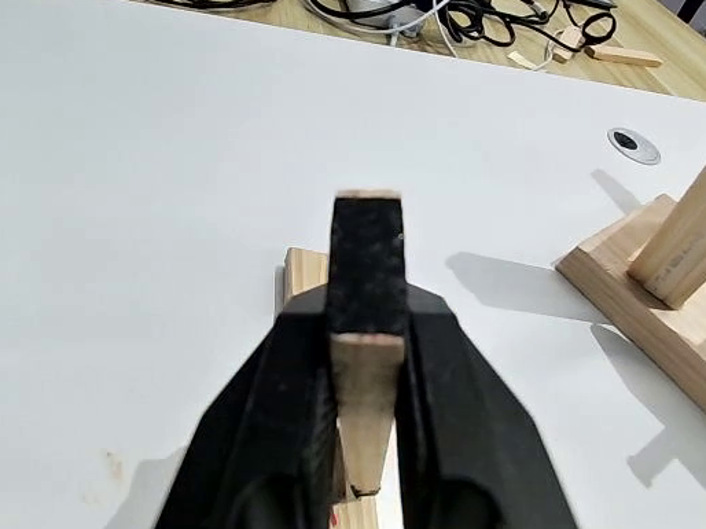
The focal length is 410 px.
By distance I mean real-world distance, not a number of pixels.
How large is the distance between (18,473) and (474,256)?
276 millimetres

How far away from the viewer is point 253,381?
6.6cm

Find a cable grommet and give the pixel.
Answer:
(635, 143)

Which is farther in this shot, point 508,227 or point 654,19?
point 654,19

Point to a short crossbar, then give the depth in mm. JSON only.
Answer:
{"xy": [364, 388], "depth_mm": 73}

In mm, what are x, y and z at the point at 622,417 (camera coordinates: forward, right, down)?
(239, 162, 91)

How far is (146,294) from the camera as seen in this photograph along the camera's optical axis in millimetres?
233

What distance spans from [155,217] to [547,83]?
1.585ft

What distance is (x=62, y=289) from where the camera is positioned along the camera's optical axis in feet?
0.74

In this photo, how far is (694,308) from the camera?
0.887 feet

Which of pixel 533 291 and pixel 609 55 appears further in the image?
pixel 609 55

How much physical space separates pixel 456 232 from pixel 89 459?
10.13 inches

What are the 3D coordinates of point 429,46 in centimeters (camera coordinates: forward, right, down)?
(52.0, 9.4, -26.7)

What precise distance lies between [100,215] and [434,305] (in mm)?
249

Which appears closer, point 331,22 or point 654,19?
point 331,22

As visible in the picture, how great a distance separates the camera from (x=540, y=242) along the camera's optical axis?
32.5 centimetres

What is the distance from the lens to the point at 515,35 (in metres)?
0.61

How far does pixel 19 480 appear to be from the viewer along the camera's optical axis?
16.9cm

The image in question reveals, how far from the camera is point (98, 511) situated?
168 millimetres
